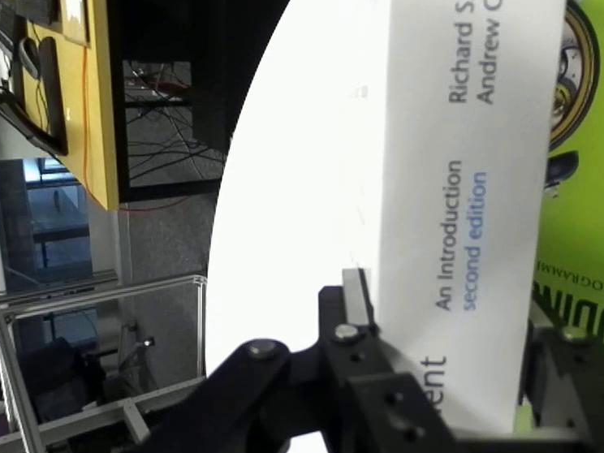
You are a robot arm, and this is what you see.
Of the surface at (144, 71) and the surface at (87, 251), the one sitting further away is the surface at (87, 251).
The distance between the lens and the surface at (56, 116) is 1.3 metres.
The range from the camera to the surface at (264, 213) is 0.5 metres.
